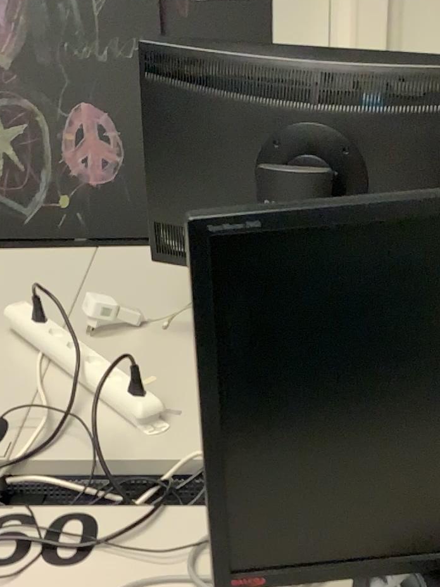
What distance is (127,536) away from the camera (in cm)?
119

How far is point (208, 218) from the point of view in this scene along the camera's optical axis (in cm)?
80

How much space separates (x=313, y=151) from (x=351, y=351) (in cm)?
61

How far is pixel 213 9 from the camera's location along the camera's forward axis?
12.7ft

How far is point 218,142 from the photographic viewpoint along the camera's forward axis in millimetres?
1481

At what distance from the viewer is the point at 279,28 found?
3.88 metres

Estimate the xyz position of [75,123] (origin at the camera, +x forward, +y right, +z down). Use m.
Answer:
(3.97, -0.56, -0.66)

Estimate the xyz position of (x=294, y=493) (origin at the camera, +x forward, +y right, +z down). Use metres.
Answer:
(0.90, 0.07, 0.18)

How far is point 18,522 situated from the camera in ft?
4.00

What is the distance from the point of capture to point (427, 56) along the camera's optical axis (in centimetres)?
137

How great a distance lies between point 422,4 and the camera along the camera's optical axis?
375cm

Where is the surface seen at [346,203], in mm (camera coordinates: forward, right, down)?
(801, 100, -71)

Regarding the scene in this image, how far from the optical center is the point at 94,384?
1.51 m
